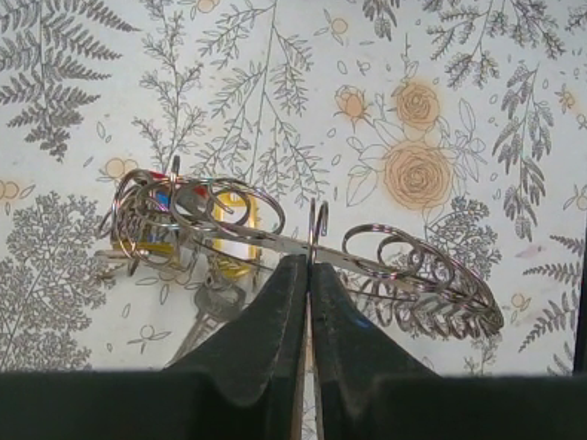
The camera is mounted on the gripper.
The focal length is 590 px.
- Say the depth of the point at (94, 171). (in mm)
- about 305 millimetres
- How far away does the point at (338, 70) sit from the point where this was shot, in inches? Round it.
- about 13 inches
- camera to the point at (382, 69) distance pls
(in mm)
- about 334 millimetres
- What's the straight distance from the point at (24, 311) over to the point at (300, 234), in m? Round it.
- about 0.14 metres
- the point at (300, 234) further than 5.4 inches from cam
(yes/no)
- yes
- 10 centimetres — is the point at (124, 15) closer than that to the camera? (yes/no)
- no
